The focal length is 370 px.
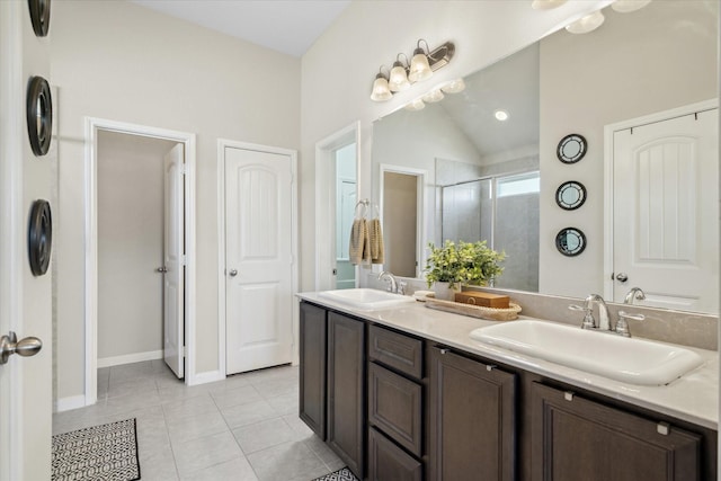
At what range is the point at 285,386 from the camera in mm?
3117

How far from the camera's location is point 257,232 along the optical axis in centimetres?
347

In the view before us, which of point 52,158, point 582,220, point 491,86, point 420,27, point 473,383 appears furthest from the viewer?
point 52,158

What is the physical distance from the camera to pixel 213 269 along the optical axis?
3.28m

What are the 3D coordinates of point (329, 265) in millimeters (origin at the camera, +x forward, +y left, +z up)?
(3463, 294, -235)

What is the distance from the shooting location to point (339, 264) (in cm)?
429

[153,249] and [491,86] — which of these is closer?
[491,86]

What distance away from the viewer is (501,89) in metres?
1.82

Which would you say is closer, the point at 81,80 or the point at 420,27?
the point at 420,27

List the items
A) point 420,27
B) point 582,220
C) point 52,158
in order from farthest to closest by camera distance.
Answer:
point 52,158 > point 420,27 > point 582,220

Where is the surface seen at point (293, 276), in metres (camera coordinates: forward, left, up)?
(3.66, 0.67, -0.36)

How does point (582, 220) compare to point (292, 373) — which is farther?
point (292, 373)

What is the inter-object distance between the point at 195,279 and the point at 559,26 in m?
3.07

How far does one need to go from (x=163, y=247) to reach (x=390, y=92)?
9.50 ft

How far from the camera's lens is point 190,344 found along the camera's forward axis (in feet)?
10.3

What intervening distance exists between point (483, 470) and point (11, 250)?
142 centimetres

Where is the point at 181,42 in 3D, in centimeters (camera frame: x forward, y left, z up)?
(315, 154, 171)

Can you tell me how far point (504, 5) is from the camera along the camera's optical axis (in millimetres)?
1727

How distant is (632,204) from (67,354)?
3.57 meters

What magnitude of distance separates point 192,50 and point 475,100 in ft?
8.53

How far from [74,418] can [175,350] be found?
87 cm

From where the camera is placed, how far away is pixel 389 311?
1.83 m

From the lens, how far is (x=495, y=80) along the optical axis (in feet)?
6.04
